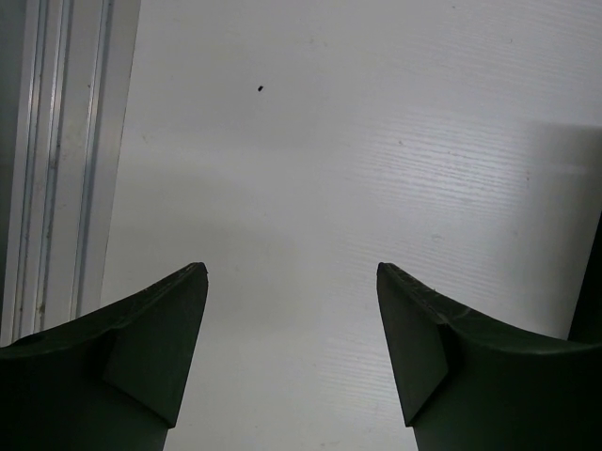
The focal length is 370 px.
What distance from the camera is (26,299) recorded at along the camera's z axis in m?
0.31

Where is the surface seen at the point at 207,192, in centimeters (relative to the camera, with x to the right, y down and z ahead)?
(-7.3, -2.9, 27.8)

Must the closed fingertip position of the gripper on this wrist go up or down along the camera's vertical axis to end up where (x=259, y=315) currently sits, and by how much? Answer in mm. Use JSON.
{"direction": "down", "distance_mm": 50}

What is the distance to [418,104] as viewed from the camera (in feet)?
0.88

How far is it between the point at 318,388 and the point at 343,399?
0.076 ft

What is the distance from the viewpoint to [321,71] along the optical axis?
0.27 meters

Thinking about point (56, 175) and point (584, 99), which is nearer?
point (584, 99)

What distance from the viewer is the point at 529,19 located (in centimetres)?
26.1

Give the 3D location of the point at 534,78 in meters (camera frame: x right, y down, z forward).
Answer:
(0.169, -0.111, 0.266)

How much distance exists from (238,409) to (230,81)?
10.16 inches

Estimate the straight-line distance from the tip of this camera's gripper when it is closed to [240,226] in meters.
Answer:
0.14

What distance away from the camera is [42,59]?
0.28 meters

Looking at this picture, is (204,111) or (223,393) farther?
(223,393)

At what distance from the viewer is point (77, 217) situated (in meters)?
0.30

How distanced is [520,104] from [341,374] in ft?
0.81

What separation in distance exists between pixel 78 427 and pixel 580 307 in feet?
1.10

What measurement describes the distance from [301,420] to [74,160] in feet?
0.92

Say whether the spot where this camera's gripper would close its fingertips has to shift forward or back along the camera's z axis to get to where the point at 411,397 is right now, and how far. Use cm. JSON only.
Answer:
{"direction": "back", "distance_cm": 4.7}

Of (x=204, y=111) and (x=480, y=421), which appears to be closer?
(x=480, y=421)

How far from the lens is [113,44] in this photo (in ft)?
0.91

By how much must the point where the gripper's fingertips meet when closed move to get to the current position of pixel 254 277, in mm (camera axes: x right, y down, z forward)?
(-32, 20, 137)

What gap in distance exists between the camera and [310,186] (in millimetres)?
277

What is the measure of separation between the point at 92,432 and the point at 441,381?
0.07 m

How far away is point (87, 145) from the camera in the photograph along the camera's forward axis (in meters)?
0.29

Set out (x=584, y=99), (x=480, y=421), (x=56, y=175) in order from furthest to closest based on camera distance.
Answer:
(x=56, y=175), (x=584, y=99), (x=480, y=421)

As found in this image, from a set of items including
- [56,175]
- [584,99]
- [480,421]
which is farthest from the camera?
[56,175]

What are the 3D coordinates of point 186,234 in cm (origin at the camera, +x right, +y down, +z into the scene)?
(-9.0, 0.3, 28.2)
